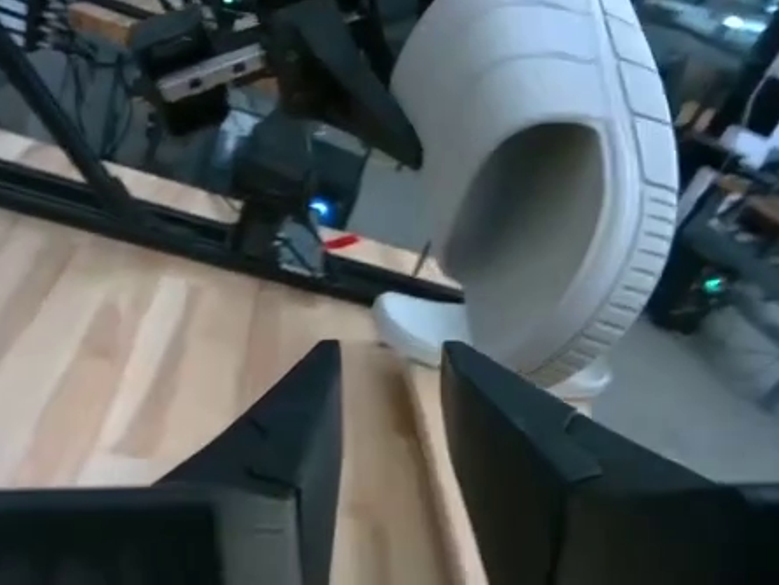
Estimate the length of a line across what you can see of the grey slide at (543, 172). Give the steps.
Physical size: about 8.4 cm
Edge pixels: (426, 204), (673, 137)
Apparent size = sqrt((673 - 426)^2 + (204 - 137)^2) = 256 px
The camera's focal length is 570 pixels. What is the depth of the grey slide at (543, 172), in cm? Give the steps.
Distance = focal length * physical size / apparent size = 570 * 8.4 / 256 = 18.7 cm
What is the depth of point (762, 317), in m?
3.27
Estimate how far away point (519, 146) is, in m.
0.20
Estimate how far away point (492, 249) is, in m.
0.22
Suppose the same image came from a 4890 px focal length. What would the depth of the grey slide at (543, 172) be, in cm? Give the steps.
Distance = focal length * physical size / apparent size = 4890 * 8.4 / 256 = 160.5 cm
